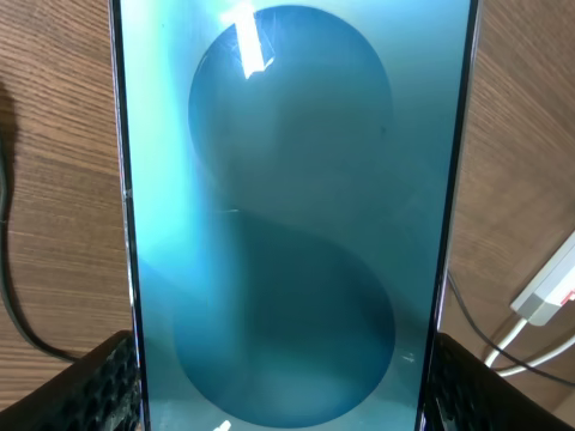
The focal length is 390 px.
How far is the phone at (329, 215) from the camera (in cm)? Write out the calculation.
Real size ≈ 6.8 cm
Edge pixels: (125, 215), (451, 215)
Size in the image = 451 - 125 = 326 px
Distance from the camera = focal length · real size / size in the image = 390 · 6.8 / 326 = 8.1 cm
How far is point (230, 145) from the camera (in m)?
0.075
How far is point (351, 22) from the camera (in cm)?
7.1
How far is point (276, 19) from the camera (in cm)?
7.0
